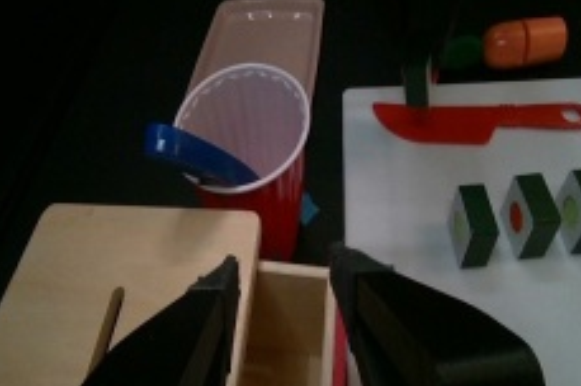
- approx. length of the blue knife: 6.5 cm
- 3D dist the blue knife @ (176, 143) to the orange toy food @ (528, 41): 36.2 cm
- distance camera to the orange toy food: 37.9 cm
